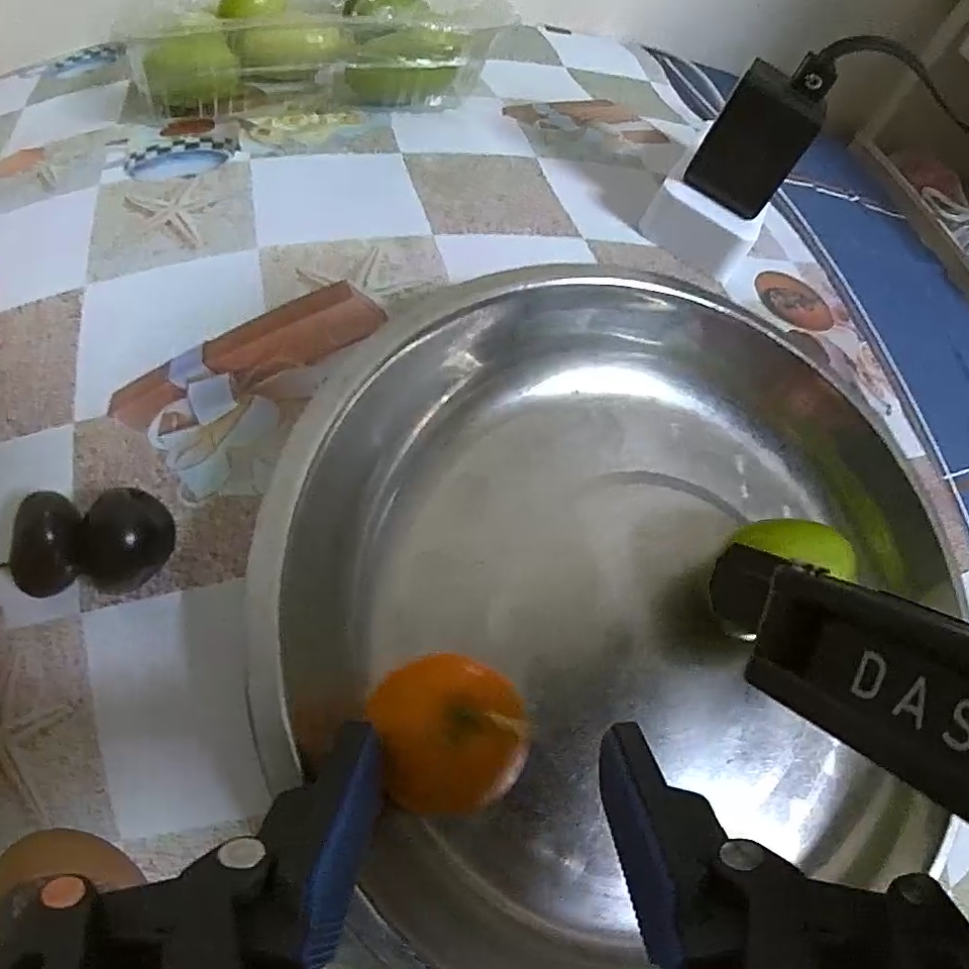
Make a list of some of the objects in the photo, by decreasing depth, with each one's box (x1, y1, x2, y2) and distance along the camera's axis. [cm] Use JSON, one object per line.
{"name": "green fruit", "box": [345, 26, 467, 106], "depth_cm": 21.4}
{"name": "black power adapter", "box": [682, 53, 835, 218], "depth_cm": 17.8}
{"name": "dark purple plum", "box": [76, 488, 177, 595], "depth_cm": 13.1}
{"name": "dark purple plum", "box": [8, 491, 81, 599], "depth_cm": 12.6}

